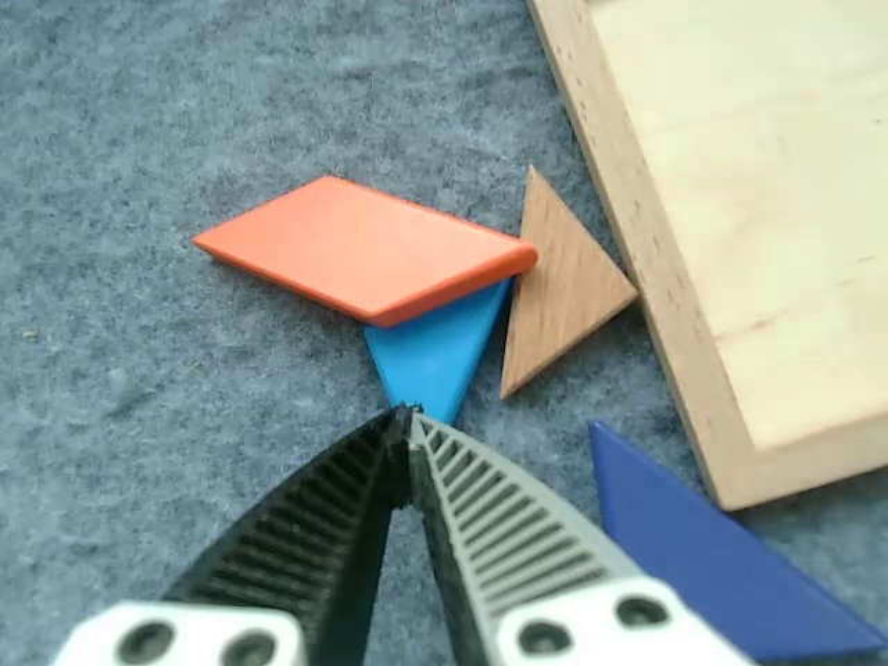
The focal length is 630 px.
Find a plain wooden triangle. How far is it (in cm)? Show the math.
Position in the image: (562, 285)
Opposite edges: (516, 282), (637, 297)
Size in pixels = sqrt((637 - 516)^2 + (297 - 282)^2) = 122 px
True size ≈ 2.3 cm
Depth = focal length * true size / size in pixels = 630 * 2.3 / 122 = 11.9 cm
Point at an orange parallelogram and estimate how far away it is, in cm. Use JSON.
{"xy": [364, 250], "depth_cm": 12.1}
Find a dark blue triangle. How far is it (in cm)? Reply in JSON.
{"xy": [708, 557], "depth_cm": 11.0}
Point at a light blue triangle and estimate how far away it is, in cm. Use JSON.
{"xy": [437, 354], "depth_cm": 12.3}
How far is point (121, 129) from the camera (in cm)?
14.8
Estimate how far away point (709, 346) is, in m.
0.118
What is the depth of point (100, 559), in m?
0.141
